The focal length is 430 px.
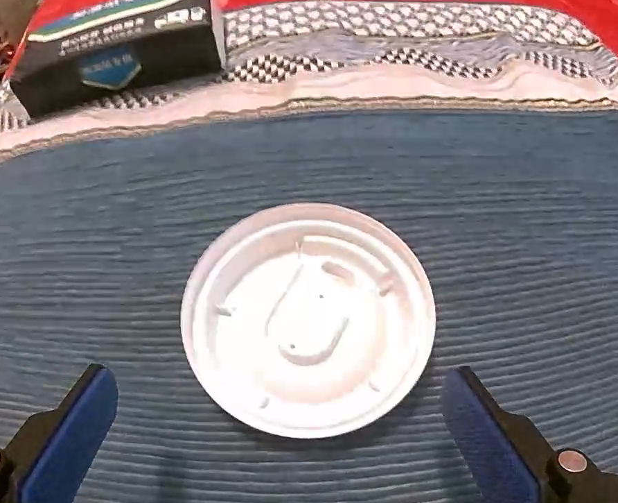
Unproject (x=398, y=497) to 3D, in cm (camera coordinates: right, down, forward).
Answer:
(3.2, 8.5, 12.8)

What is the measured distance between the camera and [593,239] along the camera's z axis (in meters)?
0.188

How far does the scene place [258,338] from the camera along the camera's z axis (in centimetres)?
15.7

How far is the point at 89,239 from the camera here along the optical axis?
201 mm

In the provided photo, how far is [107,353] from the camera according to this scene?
0.165m

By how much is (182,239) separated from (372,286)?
94 millimetres

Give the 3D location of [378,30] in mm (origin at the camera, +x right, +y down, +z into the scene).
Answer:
(60, -181, 316)

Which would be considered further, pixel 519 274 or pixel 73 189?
pixel 73 189

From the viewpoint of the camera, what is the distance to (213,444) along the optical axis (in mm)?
143

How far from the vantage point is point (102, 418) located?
99 millimetres

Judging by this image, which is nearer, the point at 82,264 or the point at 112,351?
the point at 112,351

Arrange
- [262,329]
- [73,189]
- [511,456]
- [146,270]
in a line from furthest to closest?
[73,189]
[146,270]
[262,329]
[511,456]

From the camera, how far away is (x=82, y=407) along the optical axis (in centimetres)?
8.6

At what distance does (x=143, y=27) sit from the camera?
264 mm

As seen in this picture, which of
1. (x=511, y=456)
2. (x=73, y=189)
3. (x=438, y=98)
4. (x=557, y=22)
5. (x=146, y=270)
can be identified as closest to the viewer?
(x=511, y=456)

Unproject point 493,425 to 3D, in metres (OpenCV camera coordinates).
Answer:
(0.042, 0.039, 0.084)

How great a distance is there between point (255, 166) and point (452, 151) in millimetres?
111

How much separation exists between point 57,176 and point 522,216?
0.270 metres

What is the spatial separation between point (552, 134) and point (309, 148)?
15.9cm

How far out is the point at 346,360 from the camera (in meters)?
0.149

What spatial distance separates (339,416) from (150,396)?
75 mm

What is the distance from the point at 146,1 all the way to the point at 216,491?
1.098 ft
